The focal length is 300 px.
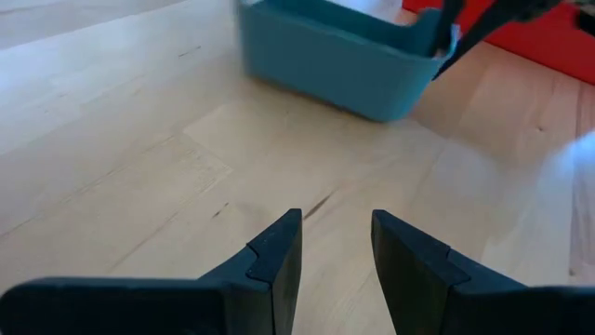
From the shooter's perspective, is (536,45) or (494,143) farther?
(536,45)

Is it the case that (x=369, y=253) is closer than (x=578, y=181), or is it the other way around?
(x=369, y=253)

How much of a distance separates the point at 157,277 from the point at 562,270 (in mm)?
224

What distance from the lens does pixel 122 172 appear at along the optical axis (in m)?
0.164

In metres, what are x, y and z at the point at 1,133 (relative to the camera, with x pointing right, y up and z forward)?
(-0.166, 0.020, 0.166)

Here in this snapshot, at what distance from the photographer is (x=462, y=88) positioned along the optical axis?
0.288 meters

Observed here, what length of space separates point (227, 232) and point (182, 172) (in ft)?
0.151

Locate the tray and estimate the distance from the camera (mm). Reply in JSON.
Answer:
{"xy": [335, 56], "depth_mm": 191}

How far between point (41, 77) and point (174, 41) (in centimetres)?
9.8

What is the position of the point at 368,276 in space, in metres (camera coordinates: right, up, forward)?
(0.035, -0.054, 0.152)

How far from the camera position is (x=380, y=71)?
18.9 cm

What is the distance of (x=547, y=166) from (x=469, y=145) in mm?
64

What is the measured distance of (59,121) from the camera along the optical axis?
0.178 meters

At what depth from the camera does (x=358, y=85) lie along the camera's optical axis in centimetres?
20.2

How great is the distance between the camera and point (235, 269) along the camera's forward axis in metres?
0.064

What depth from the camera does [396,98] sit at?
7.96 inches

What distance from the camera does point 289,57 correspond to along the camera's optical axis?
20.4cm

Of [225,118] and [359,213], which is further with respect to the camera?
[225,118]
